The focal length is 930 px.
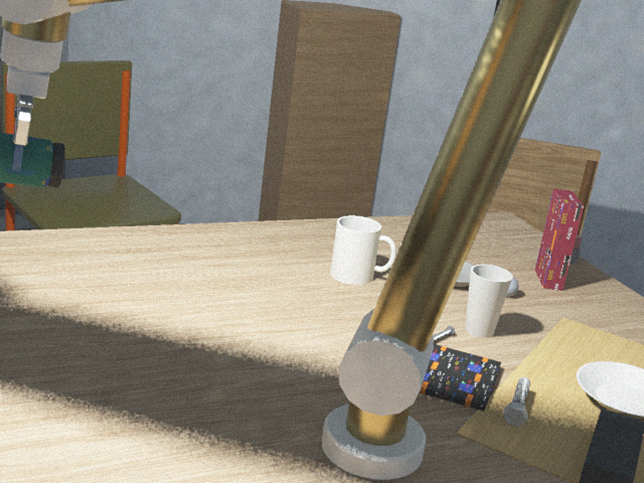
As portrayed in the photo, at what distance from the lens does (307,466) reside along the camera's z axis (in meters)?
1.20

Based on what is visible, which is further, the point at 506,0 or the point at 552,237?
the point at 552,237

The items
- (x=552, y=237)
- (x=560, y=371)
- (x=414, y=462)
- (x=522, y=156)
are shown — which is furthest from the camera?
(x=522, y=156)

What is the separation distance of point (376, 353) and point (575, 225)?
0.80 m

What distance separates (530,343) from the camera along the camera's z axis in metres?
1.61

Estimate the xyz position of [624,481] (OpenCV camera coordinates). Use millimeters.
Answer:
(394, 313, 1206)

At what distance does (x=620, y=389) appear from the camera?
4.855 feet

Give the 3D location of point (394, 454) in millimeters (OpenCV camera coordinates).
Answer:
(94, 273, 1187)

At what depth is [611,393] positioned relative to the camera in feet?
4.80

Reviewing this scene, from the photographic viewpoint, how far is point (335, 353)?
58.54 inches

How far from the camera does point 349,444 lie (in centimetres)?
119.6

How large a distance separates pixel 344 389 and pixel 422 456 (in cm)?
15.5

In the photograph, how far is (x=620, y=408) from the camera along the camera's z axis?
1.43 meters

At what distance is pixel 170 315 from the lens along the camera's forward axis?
1.54 m

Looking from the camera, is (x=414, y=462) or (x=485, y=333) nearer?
(x=414, y=462)

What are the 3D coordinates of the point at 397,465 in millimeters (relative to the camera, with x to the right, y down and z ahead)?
(97, 286, 1184)

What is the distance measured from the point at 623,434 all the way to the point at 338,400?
0.40 meters

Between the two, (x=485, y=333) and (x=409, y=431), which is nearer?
(x=409, y=431)

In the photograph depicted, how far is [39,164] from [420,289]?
0.53 m

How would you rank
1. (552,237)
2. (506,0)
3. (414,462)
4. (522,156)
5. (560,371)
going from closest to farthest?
(506,0) < (414,462) < (560,371) < (552,237) < (522,156)

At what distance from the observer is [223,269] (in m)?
1.74

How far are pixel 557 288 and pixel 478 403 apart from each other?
540 millimetres

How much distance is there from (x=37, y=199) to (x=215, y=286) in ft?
4.54
